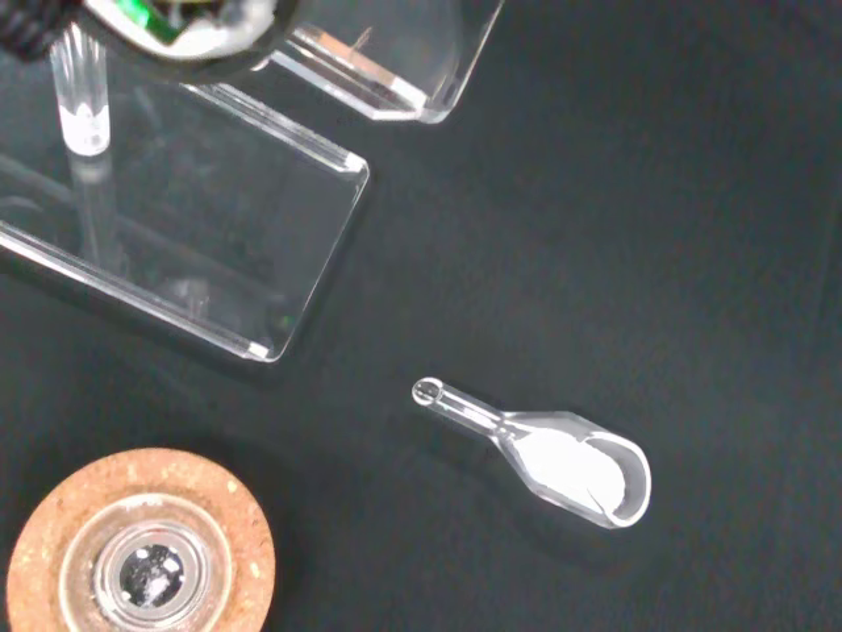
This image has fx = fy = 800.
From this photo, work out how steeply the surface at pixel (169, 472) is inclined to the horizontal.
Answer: 4 degrees
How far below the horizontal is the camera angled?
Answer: 66 degrees
